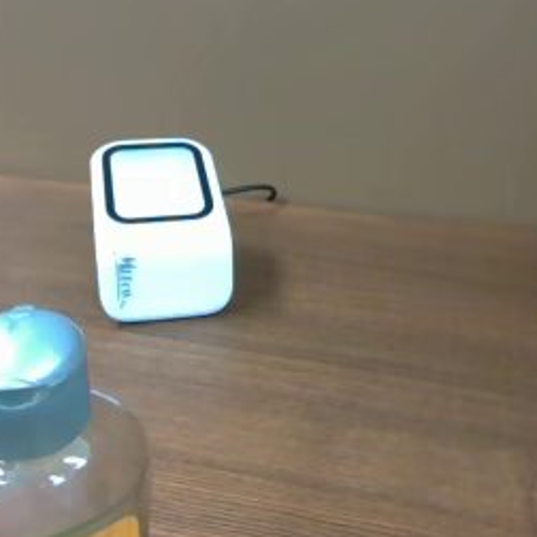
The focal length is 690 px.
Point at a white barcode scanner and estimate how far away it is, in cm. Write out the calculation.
Location: (160, 222)
Edges: (94, 234), (228, 223)
Apparent size = √((228 − 94)² + (234 − 223)²) = 134 px
True size ≈ 9.0 cm
Depth = focal length × true size ÷ apparent size = 690 × 9.0 ÷ 134 = 46.3 cm
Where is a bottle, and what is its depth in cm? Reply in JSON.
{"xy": [47, 467], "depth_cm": 16.8}
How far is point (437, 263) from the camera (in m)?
0.556
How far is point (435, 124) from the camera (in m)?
0.600
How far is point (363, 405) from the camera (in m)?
0.396
